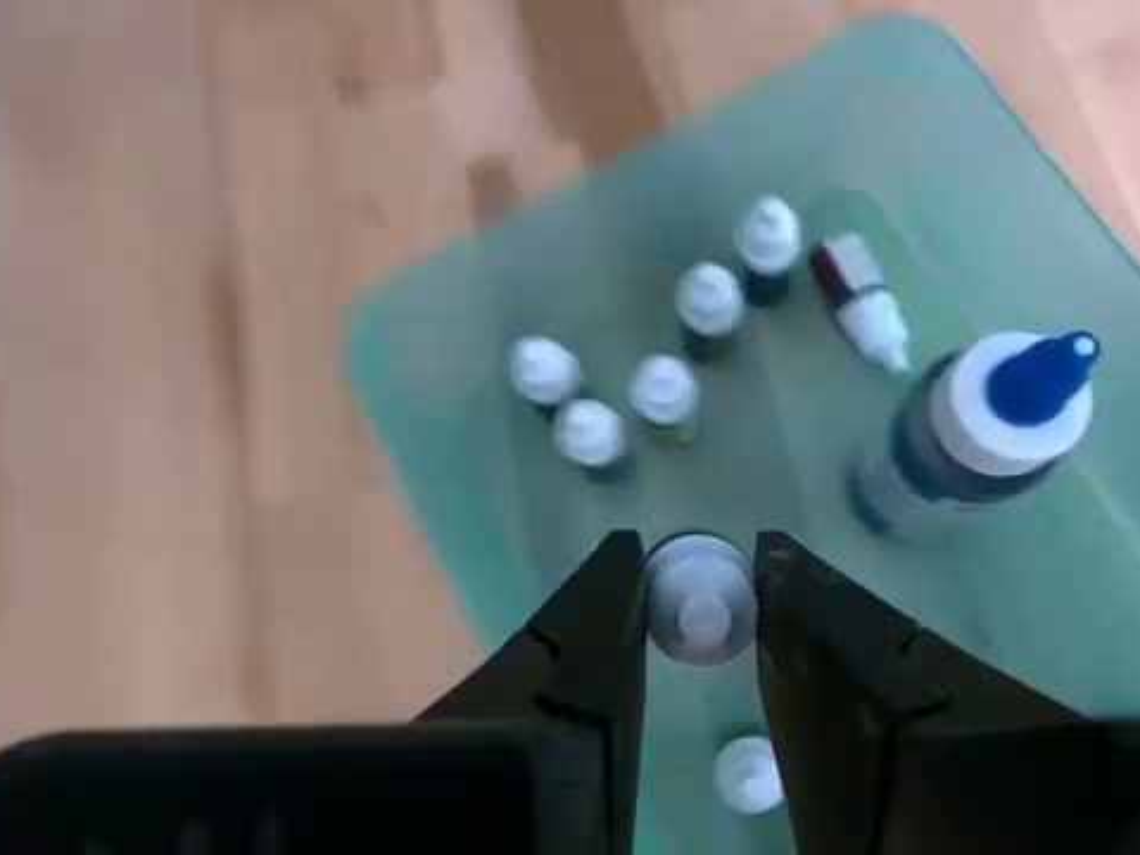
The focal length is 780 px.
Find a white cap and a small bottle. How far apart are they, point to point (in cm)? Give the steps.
White cap: pixel (708, 295), depth ≈ 22.1 cm
Small bottle: pixel (846, 271), depth ≈ 24.2 cm
Difference in the image plane ≈ 4.7 cm
Depth difference = 24.2 - 22.1 = 2.1 cm
Distance = √(difference in the image plane² + depth difference²) = √(4.7² + 2.1²) = 5.1 cm
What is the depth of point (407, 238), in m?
0.283
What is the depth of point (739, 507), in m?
0.245
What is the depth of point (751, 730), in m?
0.228
